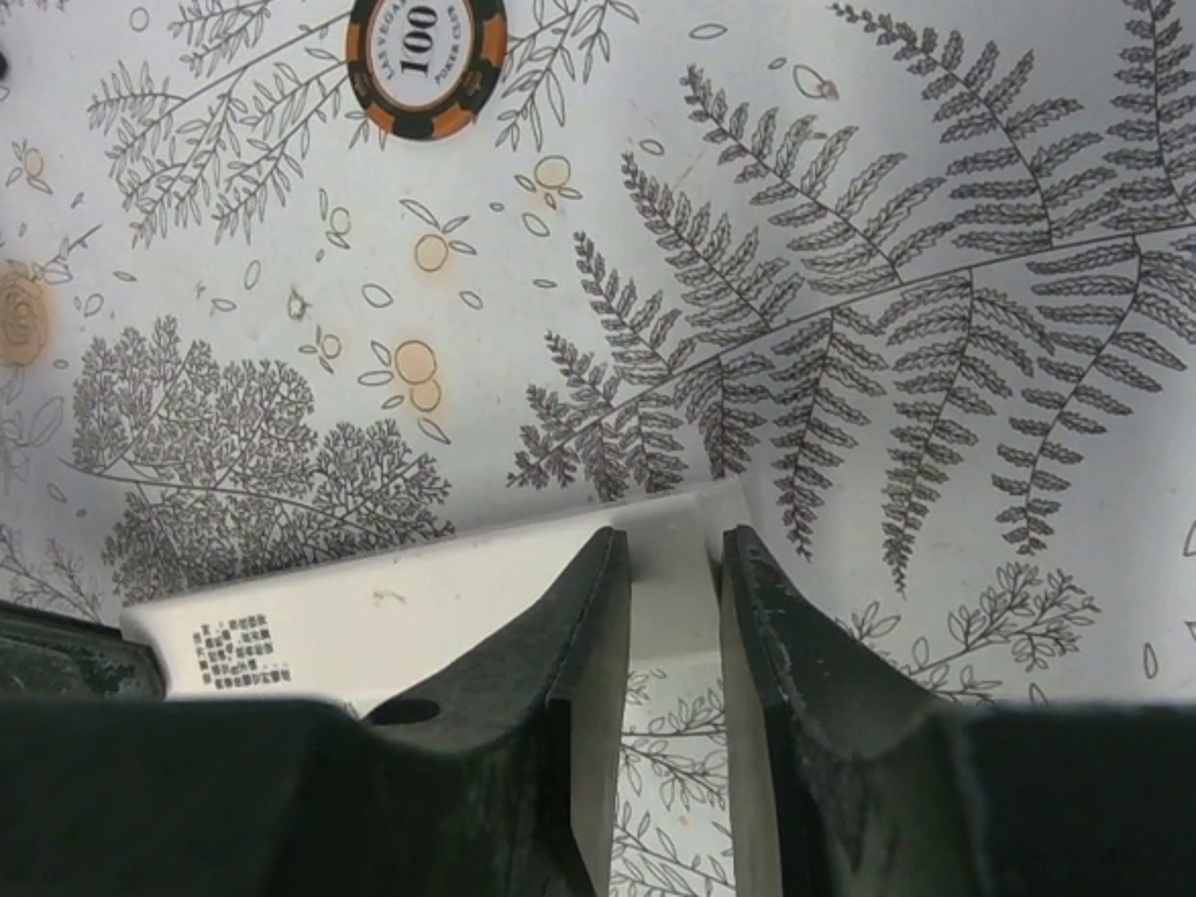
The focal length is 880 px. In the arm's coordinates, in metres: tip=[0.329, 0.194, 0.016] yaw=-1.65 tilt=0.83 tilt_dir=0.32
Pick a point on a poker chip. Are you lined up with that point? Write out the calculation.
Poker chip: at (424, 41)
Spot straight below the gripper: (676, 545)
Gap right in the image ≈ -0.064 m
Gap up in the image ≈ 0.096 m
Image right, in the arm's axes = (cos(yaw), sin(yaw)) = (cos(-1.65), sin(-1.65)) = (-0.079, -0.997)
Image up, in the arm's axes = (-sin(yaw), cos(yaw)) = (0.997, -0.079)
Move = gap right × image right + gap up × image up = -0.064 × (-0.079, -0.997) + 0.096 × (0.997, -0.079) = (0.101, 0.056) m
Target = tip + move = (0.329, 0.194) + (0.101, 0.056) = (0.430, 0.250) m
Length of the move = √(0.101² + 0.056²) = 0.115 m
Lined up (within 0.02 m)? 0.115 ≥ 0.02, so no
